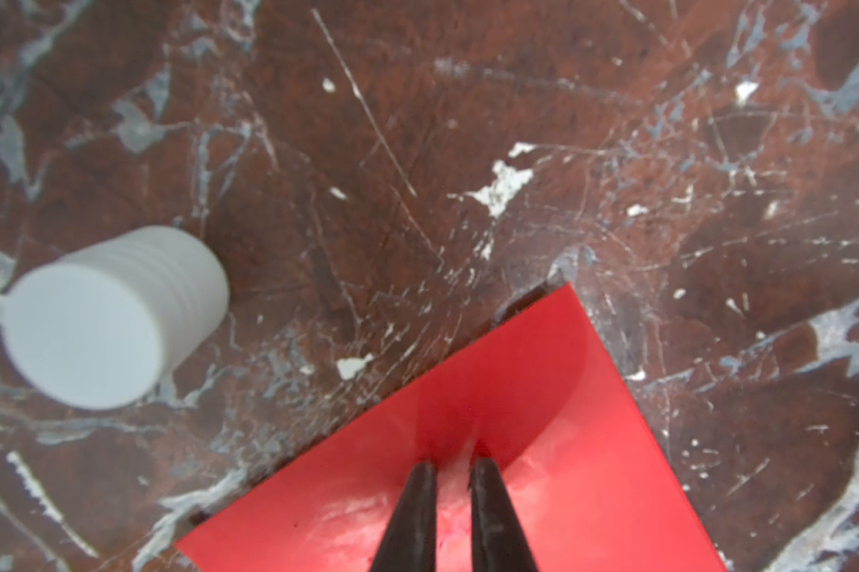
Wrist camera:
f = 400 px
For this image, determine the depth of the white ribbed cap near (111,315).
A) 60 mm
B) 27 mm
C) 41 mm
D) 19 mm
Answer: A
hmm, the white ribbed cap near (111,315)... left of my hand or right?
A) left
B) right
Answer: A
Teleop check: in the wrist view, should I jog up or down to line up with the white ribbed cap near (111,315), and how far?
A) 54 mm up
B) 54 mm down
Answer: A
